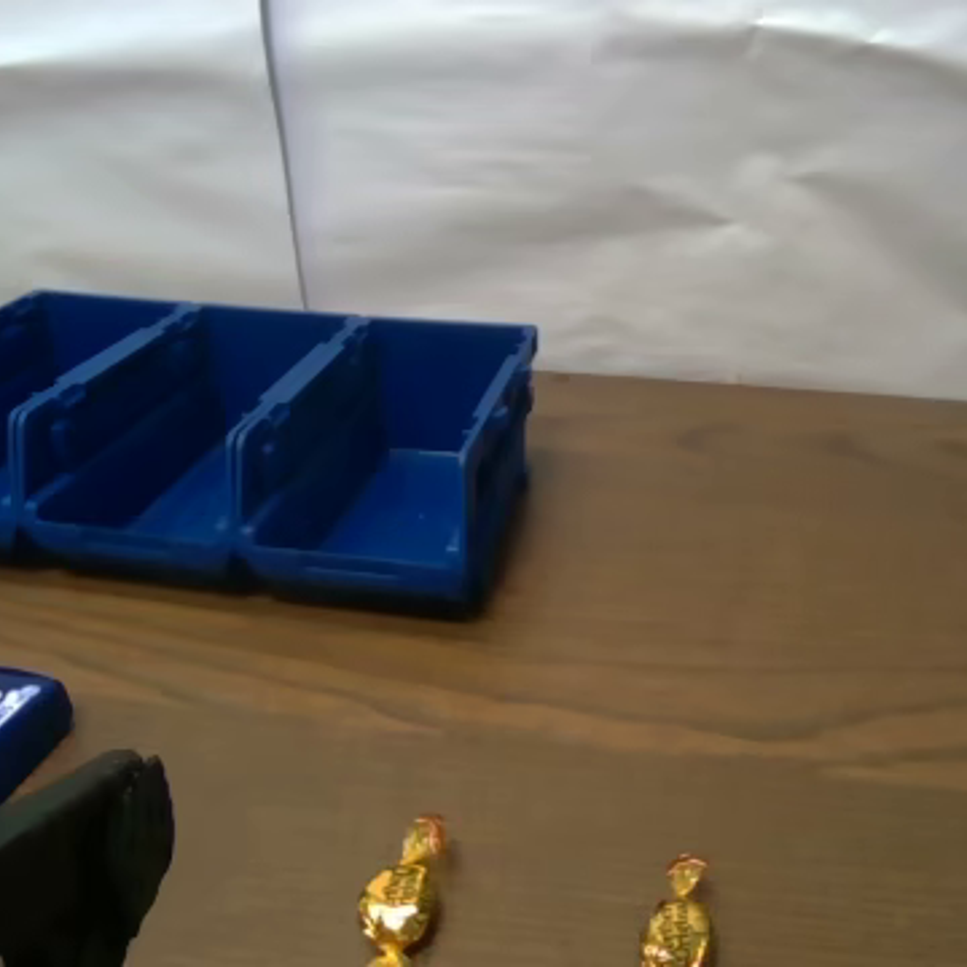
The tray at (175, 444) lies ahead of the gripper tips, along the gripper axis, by 35.0 cm.
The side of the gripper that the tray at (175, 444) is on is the left.
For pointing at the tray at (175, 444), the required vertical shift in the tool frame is down.
